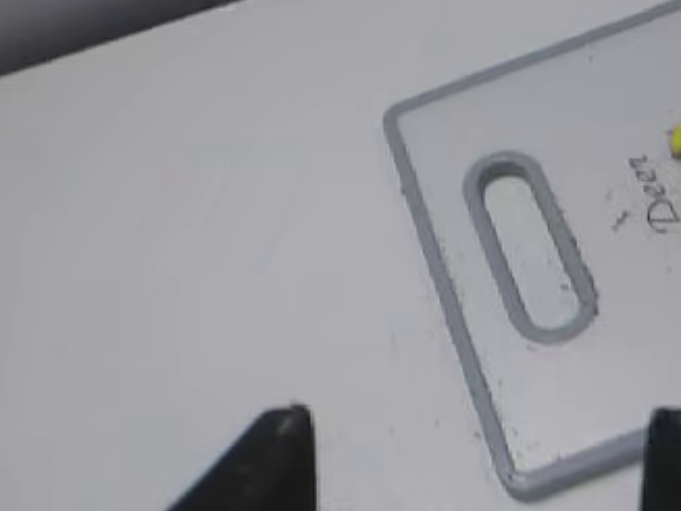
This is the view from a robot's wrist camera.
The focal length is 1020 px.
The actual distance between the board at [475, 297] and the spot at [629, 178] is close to 9.4 cm.
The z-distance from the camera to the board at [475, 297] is 46.5 cm.
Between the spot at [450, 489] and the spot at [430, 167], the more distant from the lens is the spot at [430, 167].
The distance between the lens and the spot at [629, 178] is 47.3 cm.
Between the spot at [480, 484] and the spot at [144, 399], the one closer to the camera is the spot at [480, 484].
